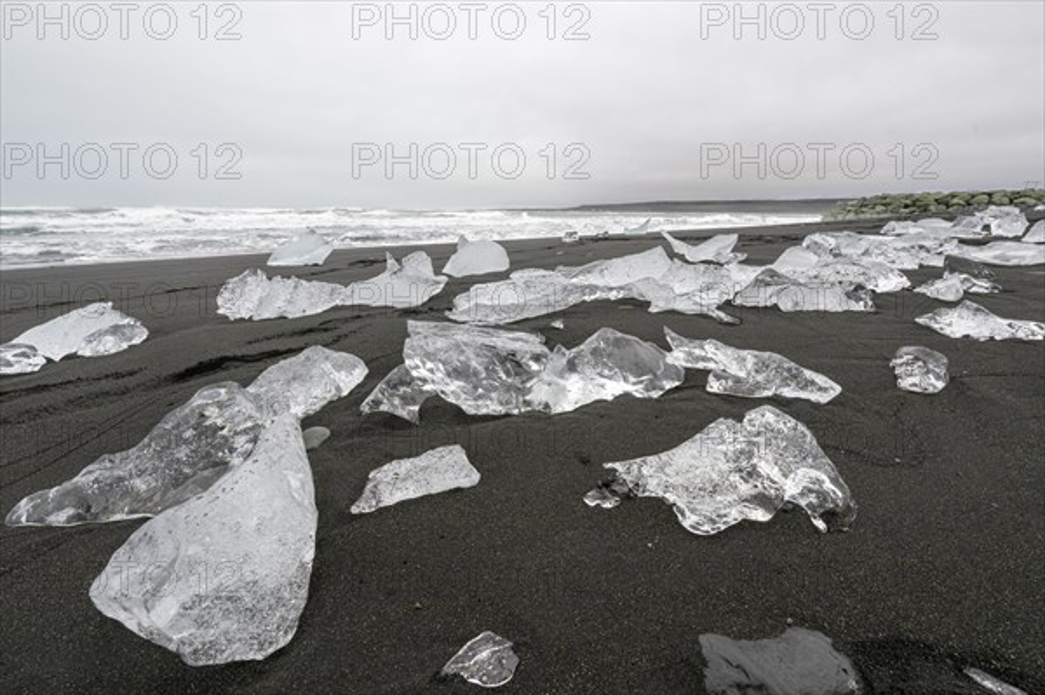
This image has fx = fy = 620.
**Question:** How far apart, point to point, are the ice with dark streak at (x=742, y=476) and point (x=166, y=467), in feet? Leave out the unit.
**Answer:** 4.2

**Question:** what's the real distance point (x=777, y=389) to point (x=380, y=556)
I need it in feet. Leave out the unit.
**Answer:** 4.0

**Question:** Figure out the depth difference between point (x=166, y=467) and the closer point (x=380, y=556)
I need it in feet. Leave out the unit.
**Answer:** 0.6

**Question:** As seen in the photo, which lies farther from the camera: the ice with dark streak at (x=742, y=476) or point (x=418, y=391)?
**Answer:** point (x=418, y=391)

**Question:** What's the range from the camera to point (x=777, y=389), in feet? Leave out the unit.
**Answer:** 5.9

